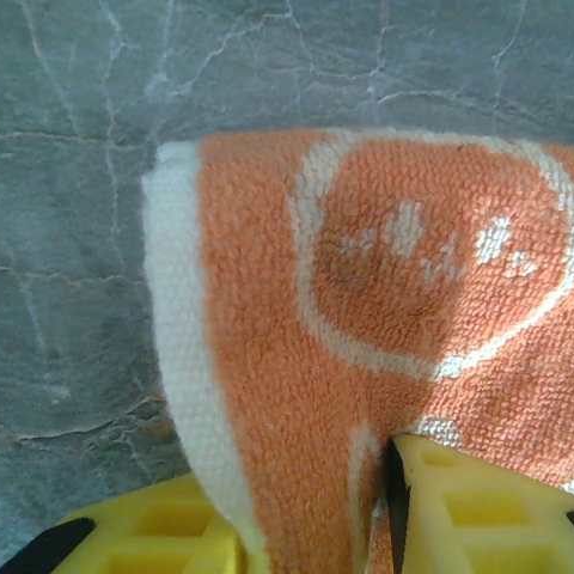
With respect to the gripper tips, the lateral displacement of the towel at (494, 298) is twenty-nine millimetres right.
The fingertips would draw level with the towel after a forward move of five millimetres.
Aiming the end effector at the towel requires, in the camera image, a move up.
